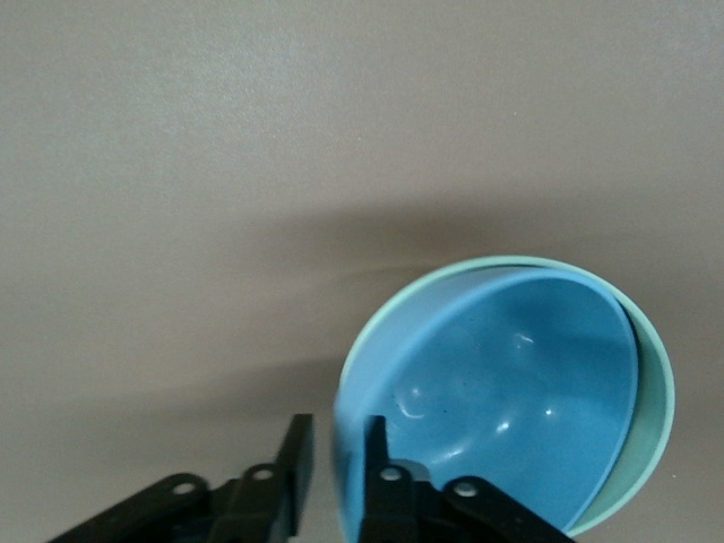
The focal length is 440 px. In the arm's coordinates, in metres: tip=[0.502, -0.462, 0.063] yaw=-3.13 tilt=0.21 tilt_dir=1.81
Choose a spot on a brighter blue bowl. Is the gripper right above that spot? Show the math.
Brighter blue bowl: at (499, 372)
Spot straight below the gripper: (338, 442)
Offset right in the picture ≈ 0.078 m
Offset up in the picture ≈ -0.001 m
Picture right, in the arm's axes = (cos(yaw), sin(yaw)) = (cos(-3.13), sin(-3.13)) = (-1.000, -0.012)
Picture up, in the arm's axes = (-sin(yaw), cos(yaw)) = (0.012, -1.000)
Move = offset right × picture right + offset up × picture up = 0.078 × (-1.000, -0.012) + (-0.001) × (0.012, -1.000) = (-0.078, 0.000) m
Goal = tip + move = (0.502, -0.462) + (-0.078, 0.000) = (0.424, -0.462) m
Length of the move = √((-0.078)² + 0.000²) = 0.078 m
Lined up (within 0.02 m)? 0.078 ≥ 0.02, so no
